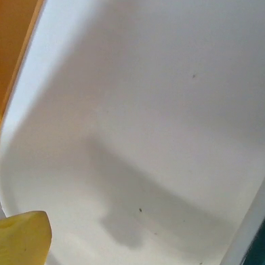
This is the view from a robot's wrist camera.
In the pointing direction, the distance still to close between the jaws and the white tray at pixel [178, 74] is 10.7 cm.
